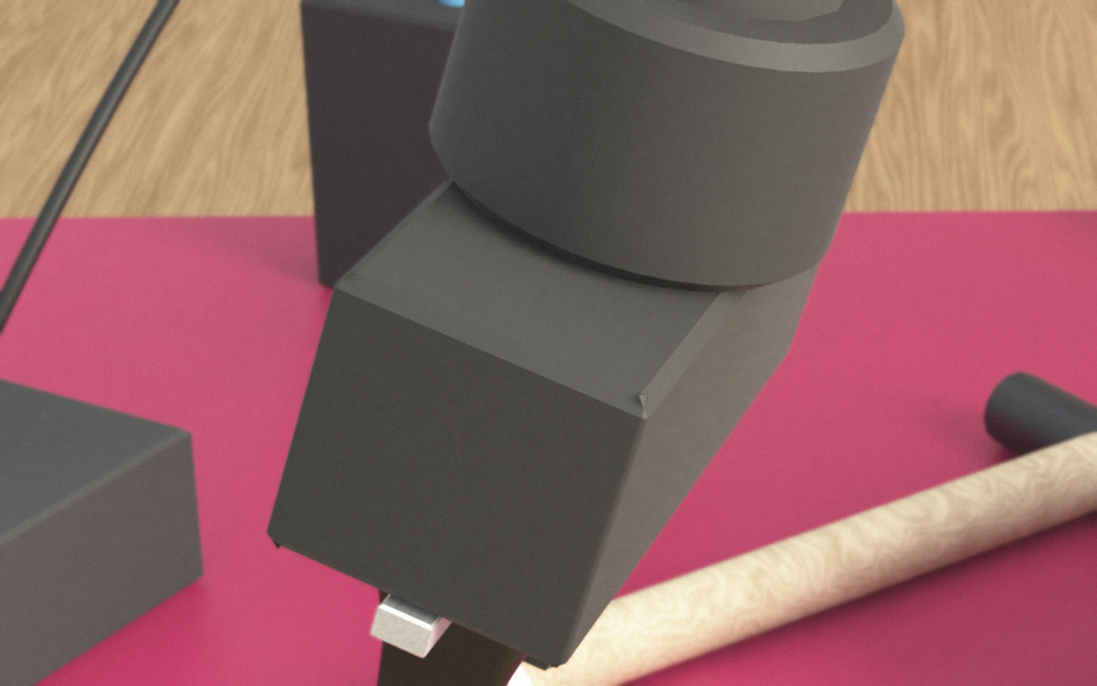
Okay, the point at (129, 448) versus the point at (301, 166): which one's closer to the camera? Return JSON. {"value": "point at (129, 448)"}
Okay, the point at (395, 212) versus the point at (1076, 63): which one's closer to the camera? Return JSON. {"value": "point at (395, 212)"}
Okay, the point at (468, 556) versus the point at (129, 131): which one's closer to the camera? Return JSON. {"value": "point at (468, 556)"}
Guess how far the point at (781, 218) is from the lens. Give it in feet. Return JSON. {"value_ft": 1.7}
Measure how far the point at (468, 556) and the point at (781, 218) are from each other. Give it in feet. Return JSON. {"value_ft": 0.2}
